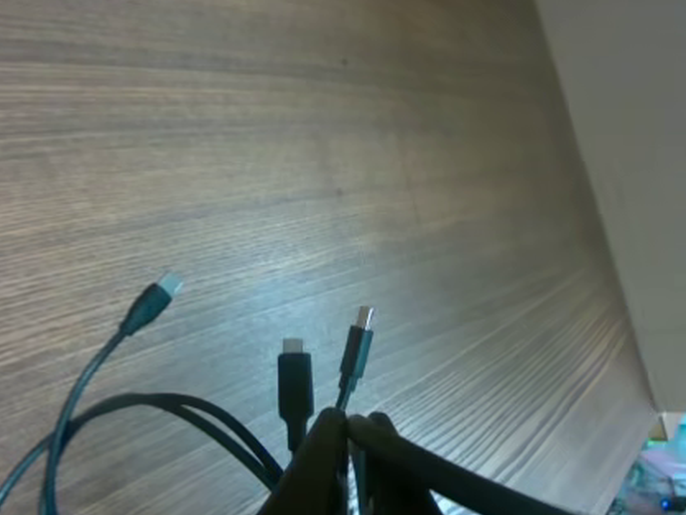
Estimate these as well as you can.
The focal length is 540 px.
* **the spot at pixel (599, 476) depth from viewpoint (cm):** 66
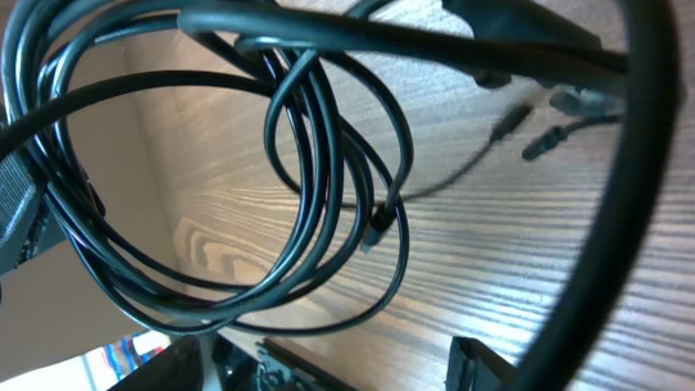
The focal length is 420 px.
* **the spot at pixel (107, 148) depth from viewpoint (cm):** 84
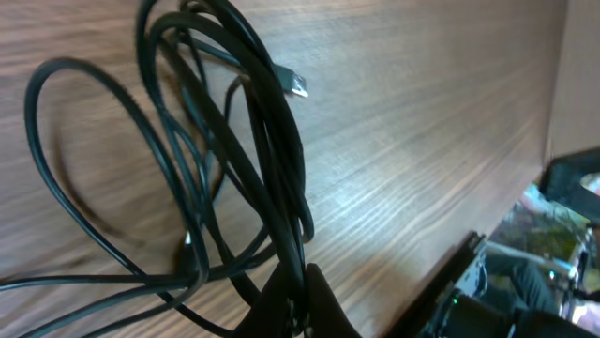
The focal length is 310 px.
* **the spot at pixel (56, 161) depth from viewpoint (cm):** 13
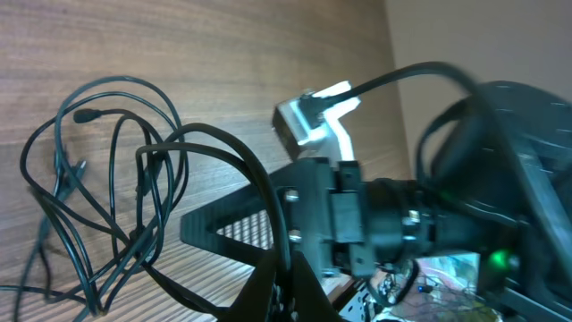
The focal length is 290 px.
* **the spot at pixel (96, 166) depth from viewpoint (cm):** 27
